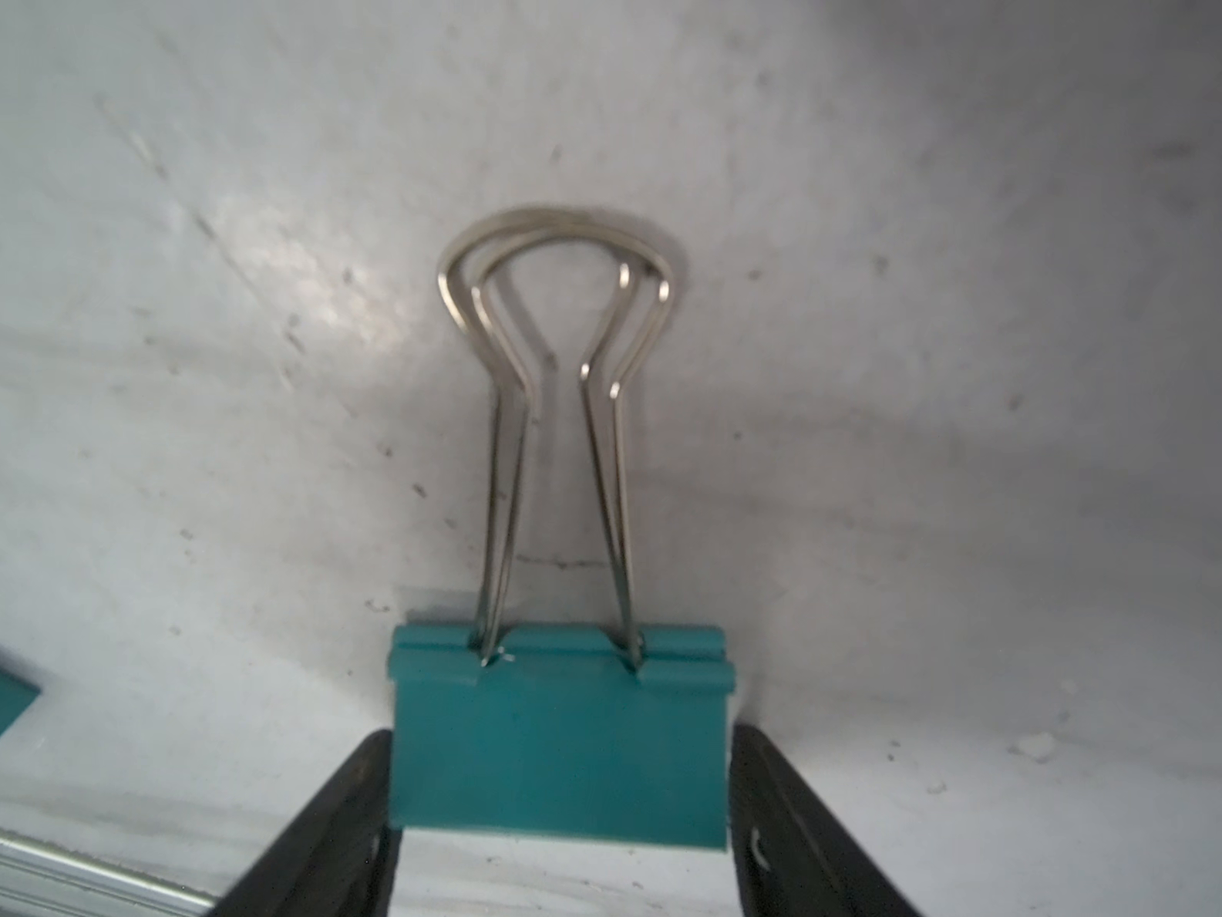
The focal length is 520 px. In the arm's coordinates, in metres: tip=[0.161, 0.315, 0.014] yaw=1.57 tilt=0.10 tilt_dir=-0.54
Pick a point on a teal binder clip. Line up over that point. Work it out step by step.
Teal binder clip: at (557, 746)
Spot straight below the gripper: (571, 744)
Offset right in the image ~ -0.001 m
Offset up in the image ~ 0.017 m
Image right, in the arm's axes = (cos(yaw), sin(yaw)) = (cos(1.57), sin(1.57)) = (0.001, 1.000)
Image up, in the arm's axes = (-sin(yaw), cos(yaw)) = (-1.000, 0.001)
Move = offset right * image right + offset up * image up = -0.001 * (0.001, 1.000) + 0.017 * (-1.000, 0.001) = (-0.017, -0.001) m
Goal = tip + move = (0.161, 0.315) + (-0.017, -0.001) = (0.144, 0.314) m
Length of the move = sqrt((-0.017)**2 + (-0.001)**2) = 0.017 m
Lined up to begin with (within 0.02 m)? 0.017 < 0.02, so yes
